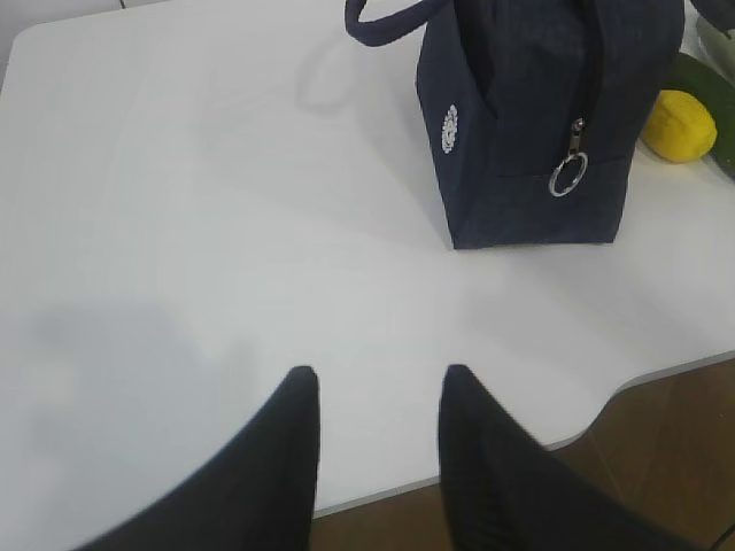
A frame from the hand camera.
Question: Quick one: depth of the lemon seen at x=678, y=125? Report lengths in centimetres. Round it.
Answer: 45 centimetres

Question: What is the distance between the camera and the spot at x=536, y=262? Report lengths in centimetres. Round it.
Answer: 42 centimetres

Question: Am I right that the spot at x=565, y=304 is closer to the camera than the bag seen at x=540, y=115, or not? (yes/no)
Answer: no

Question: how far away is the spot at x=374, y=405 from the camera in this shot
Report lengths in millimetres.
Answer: 355 millimetres

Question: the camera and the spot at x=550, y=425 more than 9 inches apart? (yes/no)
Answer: yes

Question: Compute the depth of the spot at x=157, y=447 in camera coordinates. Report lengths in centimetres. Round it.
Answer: 34 centimetres

